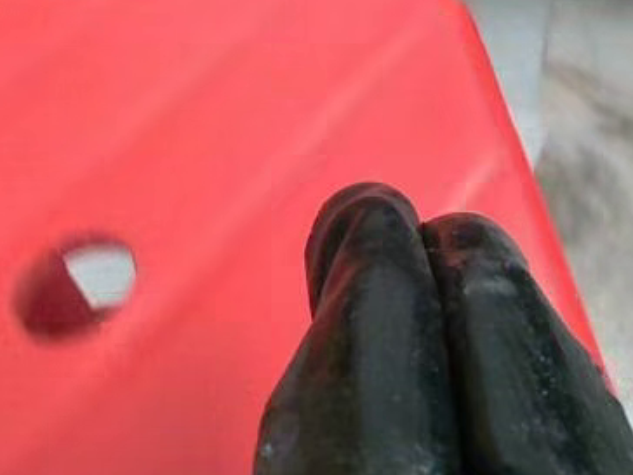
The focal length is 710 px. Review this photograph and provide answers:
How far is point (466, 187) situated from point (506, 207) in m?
0.012

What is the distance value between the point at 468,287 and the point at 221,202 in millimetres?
131

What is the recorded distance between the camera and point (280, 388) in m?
0.065

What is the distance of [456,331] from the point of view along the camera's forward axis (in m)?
0.064

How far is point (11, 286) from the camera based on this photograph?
0.182 meters

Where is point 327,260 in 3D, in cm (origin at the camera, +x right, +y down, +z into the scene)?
(0.2, 0.3, 8.7)

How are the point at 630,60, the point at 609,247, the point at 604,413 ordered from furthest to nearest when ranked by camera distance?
the point at 630,60
the point at 609,247
the point at 604,413

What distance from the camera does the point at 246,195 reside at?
0.638 feet

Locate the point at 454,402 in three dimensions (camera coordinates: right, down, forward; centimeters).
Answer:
(1.2, 1.4, 6.0)

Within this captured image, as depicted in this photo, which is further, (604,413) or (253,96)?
(253,96)

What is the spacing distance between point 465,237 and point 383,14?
0.558 feet

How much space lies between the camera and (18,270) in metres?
0.185

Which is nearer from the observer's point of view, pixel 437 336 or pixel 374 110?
pixel 437 336

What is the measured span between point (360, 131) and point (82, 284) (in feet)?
0.284

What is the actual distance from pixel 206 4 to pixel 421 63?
0.249 feet

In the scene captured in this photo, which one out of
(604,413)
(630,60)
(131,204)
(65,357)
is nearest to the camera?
(604,413)

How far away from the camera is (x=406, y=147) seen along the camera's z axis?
20.3cm

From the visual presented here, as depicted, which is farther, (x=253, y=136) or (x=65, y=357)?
(x=253, y=136)

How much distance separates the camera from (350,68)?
22.2 cm

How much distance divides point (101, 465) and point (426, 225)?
9.9 cm

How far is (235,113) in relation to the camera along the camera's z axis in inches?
8.35

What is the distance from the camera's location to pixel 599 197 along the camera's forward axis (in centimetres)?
71.1

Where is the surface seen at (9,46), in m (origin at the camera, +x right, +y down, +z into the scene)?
(-0.096, -0.060, 0.232)
